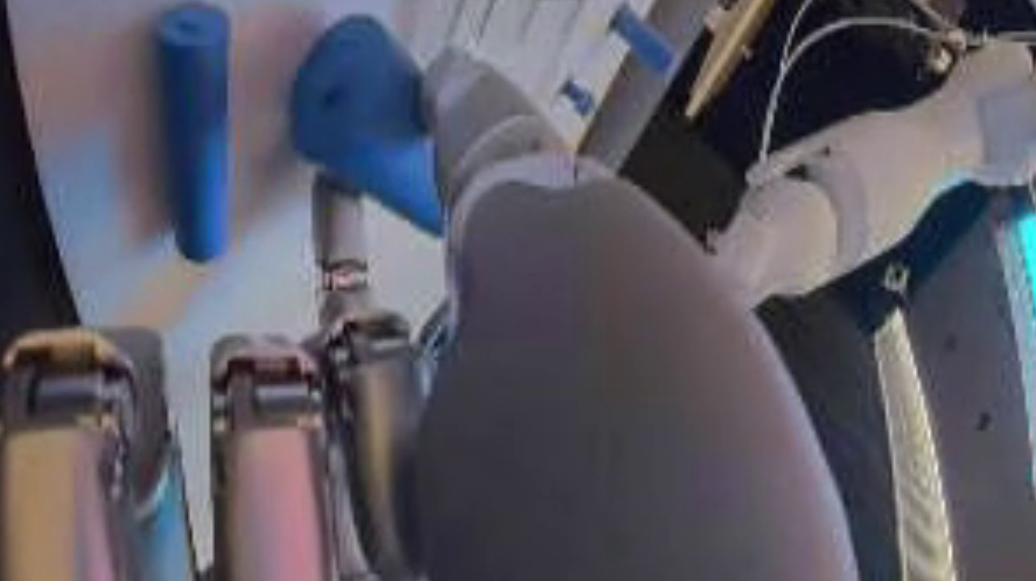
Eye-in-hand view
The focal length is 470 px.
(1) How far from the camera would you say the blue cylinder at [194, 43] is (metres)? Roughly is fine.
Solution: Roughly 0.07 metres from the viewpoint.
